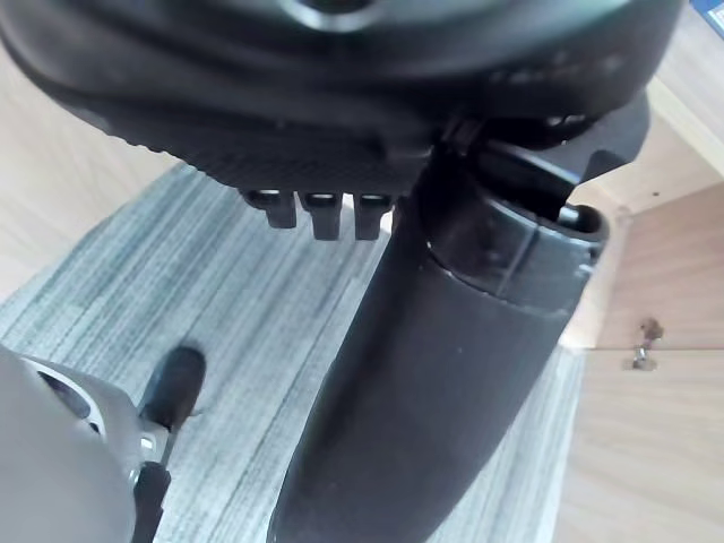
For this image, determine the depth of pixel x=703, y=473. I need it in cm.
47.0
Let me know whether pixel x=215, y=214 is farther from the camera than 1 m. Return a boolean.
false
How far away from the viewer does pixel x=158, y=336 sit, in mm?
516
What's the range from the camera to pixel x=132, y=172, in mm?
455
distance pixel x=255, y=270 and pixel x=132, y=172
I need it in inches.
8.4
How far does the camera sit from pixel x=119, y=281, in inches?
20.1
